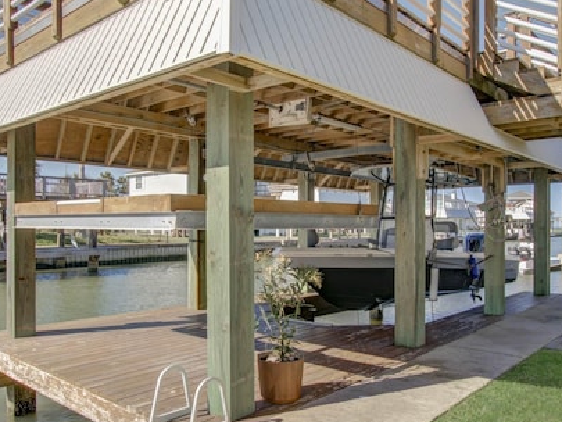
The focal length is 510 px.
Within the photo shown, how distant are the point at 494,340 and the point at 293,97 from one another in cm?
402

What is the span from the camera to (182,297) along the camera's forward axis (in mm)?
16340

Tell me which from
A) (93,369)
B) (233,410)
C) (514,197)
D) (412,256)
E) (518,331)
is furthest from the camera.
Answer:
(514,197)

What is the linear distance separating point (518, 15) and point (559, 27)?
143 centimetres

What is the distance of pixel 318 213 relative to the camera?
5.30 metres

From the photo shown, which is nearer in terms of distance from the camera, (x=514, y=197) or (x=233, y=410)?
(x=233, y=410)

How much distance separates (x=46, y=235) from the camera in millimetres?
39061

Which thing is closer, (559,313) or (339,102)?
(339,102)

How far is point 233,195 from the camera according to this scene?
3721 millimetres

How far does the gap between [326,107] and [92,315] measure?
942 centimetres

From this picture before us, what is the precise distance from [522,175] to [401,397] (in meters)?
8.85

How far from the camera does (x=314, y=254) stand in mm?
7743

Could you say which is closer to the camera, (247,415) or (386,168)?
(247,415)

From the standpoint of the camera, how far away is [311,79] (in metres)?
3.54

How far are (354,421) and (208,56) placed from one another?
279 centimetres

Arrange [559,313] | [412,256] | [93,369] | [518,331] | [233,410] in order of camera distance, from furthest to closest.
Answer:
1. [559,313]
2. [518,331]
3. [412,256]
4. [93,369]
5. [233,410]

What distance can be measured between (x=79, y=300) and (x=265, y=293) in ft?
42.6

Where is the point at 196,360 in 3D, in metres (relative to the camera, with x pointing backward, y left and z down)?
(-5.48, 0.92, 1.62)

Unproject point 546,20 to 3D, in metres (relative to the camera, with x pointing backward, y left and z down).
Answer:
(-6.32, -3.32, -2.39)

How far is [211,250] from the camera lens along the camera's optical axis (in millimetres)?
3810

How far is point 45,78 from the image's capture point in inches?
197

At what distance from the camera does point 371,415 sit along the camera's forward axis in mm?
3900

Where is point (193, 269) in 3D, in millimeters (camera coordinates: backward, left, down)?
(-8466, 1463, 987)
